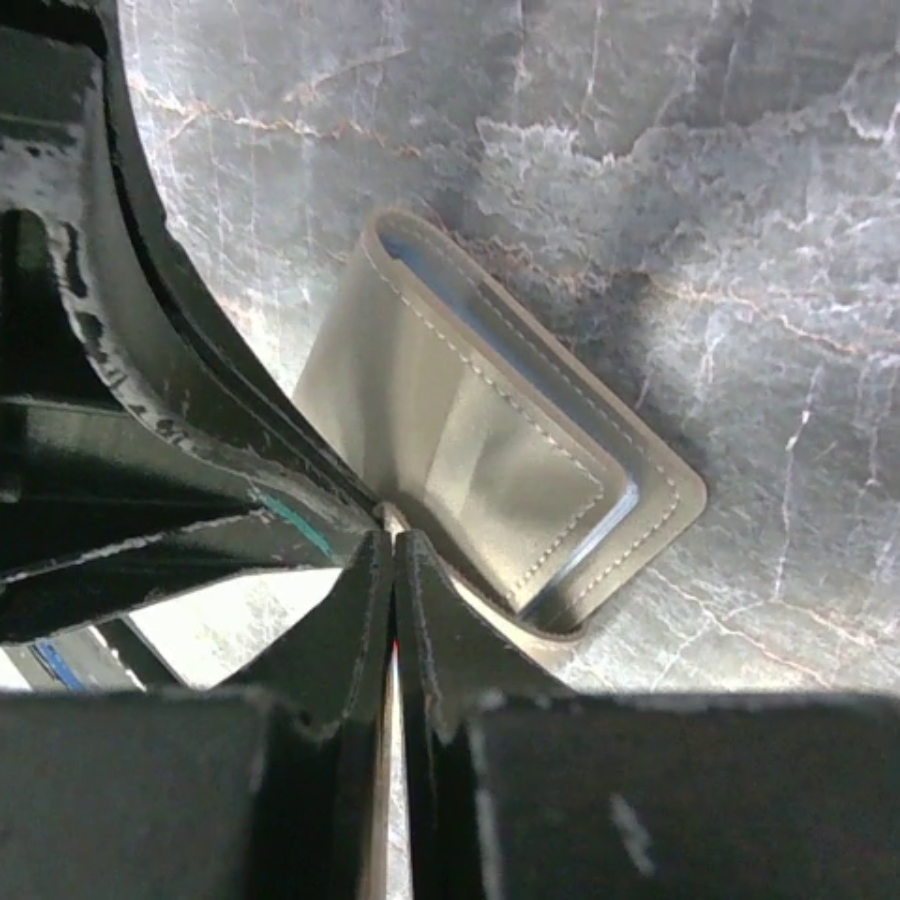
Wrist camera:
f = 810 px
Q1. What does the card holder at (486, 435) measure across in meters? Number only.
A1. 0.046

Q2. The card holder at (486, 435) — how long is it in meters? Number only.
A2. 0.076

Q3. How far into the scene is the card holder at (486, 435), counting from the camera in meters? Number only.
A3. 0.144

